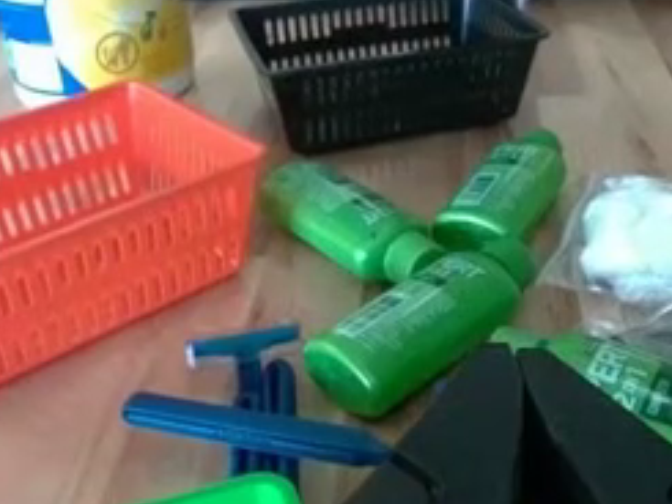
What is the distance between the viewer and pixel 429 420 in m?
0.084

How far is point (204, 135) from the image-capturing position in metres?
0.393

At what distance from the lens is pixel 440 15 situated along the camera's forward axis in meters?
0.552

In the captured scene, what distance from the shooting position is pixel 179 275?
0.369 meters

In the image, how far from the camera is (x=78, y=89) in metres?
0.531

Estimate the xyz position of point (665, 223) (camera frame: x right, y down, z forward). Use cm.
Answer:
(13.9, -1.2, 36.3)

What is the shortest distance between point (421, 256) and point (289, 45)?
0.229 meters

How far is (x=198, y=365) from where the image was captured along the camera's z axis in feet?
1.124

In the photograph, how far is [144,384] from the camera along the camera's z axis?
336mm

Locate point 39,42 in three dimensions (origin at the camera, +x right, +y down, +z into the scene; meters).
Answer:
(-0.165, -0.118, 0.520)

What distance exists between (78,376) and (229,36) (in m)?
0.377

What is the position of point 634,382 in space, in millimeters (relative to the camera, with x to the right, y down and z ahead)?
(92, 40, 264)

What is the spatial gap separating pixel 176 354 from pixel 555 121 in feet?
0.872

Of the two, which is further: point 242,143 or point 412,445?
point 242,143

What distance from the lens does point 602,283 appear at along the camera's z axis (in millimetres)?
354

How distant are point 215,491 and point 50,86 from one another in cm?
38.2

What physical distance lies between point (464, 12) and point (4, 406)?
1.187 feet

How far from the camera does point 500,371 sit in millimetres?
97

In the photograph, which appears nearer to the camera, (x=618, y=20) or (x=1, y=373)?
(x=1, y=373)

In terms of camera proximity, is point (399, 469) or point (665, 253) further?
point (665, 253)

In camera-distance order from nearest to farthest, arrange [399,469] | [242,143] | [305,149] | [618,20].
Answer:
[399,469]
[242,143]
[305,149]
[618,20]

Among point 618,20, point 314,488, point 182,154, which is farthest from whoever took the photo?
point 618,20

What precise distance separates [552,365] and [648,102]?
45.9cm
